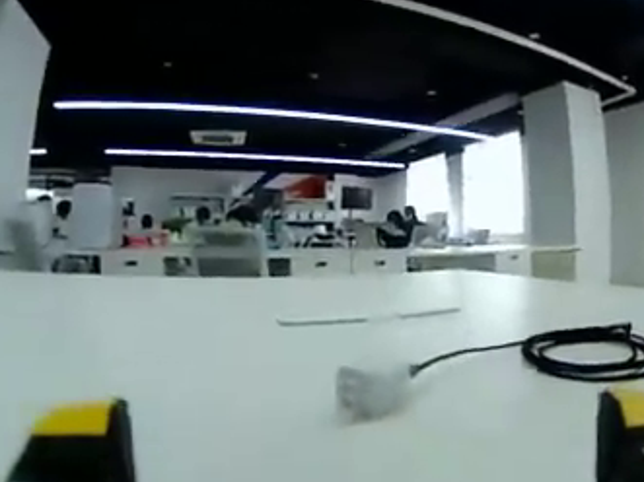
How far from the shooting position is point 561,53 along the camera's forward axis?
131.28 inches

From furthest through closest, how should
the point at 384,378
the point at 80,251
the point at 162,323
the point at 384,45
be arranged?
the point at 384,45, the point at 80,251, the point at 162,323, the point at 384,378

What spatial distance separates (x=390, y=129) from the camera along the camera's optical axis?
561.0 centimetres

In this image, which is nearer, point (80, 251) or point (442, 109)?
point (80, 251)

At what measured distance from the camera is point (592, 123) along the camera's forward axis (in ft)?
12.722

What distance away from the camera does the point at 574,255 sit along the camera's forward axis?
3.715 m

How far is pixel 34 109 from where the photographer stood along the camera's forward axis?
286.1 cm

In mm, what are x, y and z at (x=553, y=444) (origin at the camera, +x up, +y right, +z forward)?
(-126, 135, 197)

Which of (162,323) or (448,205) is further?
(448,205)

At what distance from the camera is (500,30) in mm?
3122

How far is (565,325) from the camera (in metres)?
0.491

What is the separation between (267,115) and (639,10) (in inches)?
180.82

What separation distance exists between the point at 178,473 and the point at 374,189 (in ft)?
20.010

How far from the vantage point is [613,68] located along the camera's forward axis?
137.76 inches

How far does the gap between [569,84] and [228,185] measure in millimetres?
4727

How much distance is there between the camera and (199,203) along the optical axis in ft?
18.649

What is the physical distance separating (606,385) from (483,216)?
579.8 cm

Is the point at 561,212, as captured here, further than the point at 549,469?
Yes

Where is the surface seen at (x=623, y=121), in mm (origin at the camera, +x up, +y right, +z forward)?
(1523, 3932, 4141)

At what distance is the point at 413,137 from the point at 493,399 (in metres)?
5.805

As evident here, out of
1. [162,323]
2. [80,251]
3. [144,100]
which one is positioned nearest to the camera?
[162,323]

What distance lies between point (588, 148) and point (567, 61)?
1.049 meters

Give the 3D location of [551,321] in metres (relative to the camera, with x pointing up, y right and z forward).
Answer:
(-0.122, 0.327, 0.518)
